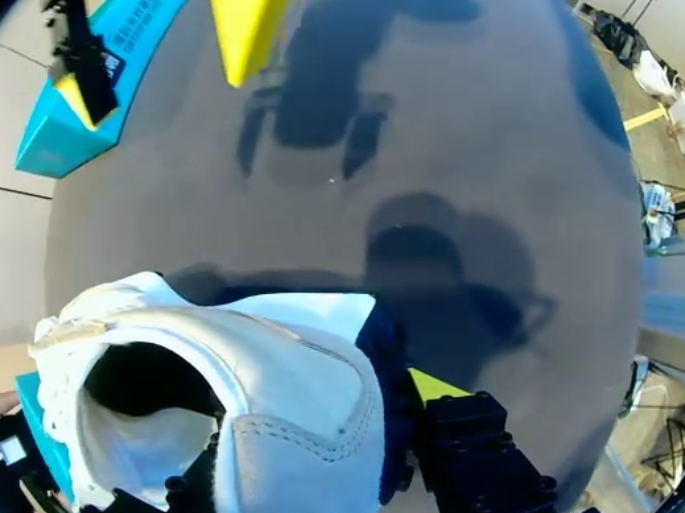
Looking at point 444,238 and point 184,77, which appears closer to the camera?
point 444,238

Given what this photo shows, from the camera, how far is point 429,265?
195 mm

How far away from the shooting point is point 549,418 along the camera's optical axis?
165 millimetres

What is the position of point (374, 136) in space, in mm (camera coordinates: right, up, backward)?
(24, 96, -208)

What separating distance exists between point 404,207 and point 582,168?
0.173 metres

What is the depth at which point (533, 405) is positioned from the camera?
17.0 cm

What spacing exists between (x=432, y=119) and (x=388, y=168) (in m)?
0.058

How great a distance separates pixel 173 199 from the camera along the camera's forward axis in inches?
9.72

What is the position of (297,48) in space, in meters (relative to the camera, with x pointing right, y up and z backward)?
(-0.051, 0.217, -0.229)

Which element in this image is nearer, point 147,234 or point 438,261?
point 438,261

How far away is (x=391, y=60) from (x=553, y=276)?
23.5cm

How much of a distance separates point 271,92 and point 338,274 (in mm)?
185

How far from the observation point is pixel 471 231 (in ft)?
0.622

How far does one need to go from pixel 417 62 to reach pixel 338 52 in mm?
77

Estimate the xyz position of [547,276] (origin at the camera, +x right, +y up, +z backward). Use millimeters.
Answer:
(159, -14, -175)

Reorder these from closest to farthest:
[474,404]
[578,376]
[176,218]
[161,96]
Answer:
[474,404], [578,376], [176,218], [161,96]

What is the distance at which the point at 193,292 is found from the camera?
0.235m

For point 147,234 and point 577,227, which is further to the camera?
point 147,234

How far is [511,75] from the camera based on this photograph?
18.5cm

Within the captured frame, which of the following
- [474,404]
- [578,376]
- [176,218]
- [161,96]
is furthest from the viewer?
[161,96]

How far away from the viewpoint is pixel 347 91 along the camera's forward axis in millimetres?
214

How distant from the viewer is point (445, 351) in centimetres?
18.9

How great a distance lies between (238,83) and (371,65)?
200 millimetres
